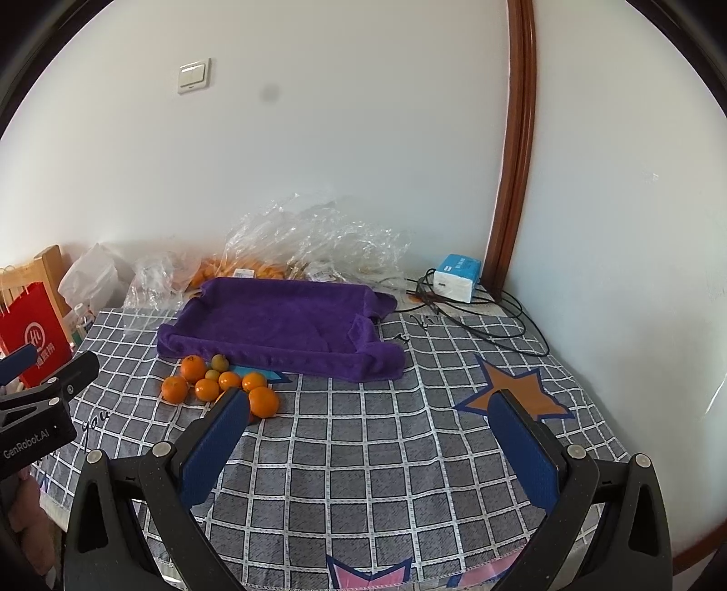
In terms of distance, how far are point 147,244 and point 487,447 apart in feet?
2.95

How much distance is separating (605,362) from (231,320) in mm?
691

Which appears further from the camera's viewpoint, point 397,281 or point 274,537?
point 397,281

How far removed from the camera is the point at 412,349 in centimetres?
44.2

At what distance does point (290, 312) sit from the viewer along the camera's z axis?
0.51m

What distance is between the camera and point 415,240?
0.69 meters

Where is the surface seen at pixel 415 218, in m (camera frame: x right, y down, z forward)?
(0.117, -0.226, 0.665)

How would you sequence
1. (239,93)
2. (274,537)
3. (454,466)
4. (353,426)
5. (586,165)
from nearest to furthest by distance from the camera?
(274,537) → (454,466) → (353,426) → (586,165) → (239,93)

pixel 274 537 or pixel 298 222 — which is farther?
pixel 298 222

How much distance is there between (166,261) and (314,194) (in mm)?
379

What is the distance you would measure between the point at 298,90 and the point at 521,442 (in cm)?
69.5

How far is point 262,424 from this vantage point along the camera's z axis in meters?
0.31

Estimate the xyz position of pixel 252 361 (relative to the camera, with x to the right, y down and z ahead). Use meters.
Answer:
(-0.170, 0.075, 0.381)

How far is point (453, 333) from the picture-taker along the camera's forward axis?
497 millimetres

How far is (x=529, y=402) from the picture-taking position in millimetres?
352

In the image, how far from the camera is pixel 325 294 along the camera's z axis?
54.5cm

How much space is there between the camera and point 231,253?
58.8cm
